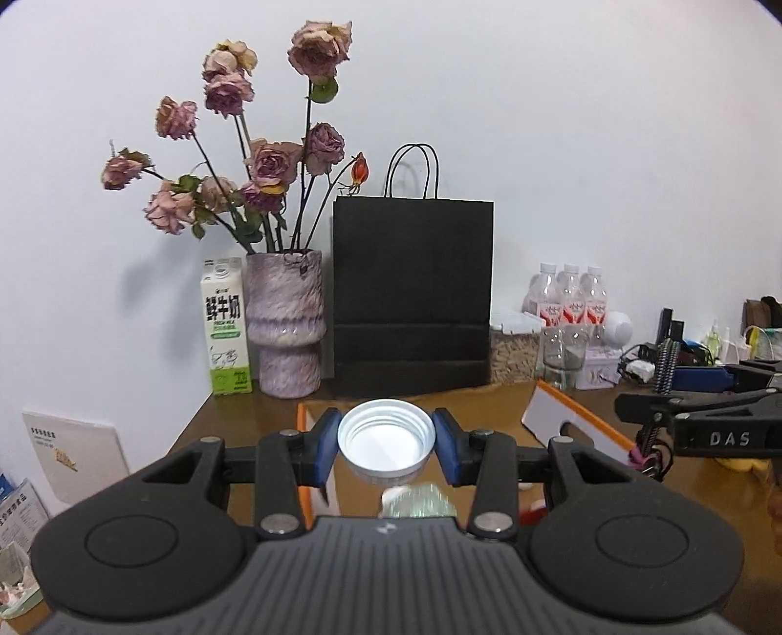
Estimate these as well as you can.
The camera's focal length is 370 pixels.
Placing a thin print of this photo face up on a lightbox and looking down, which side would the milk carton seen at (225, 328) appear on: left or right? left
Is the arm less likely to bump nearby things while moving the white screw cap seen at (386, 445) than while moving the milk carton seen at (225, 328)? yes
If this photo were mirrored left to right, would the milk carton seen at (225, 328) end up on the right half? yes
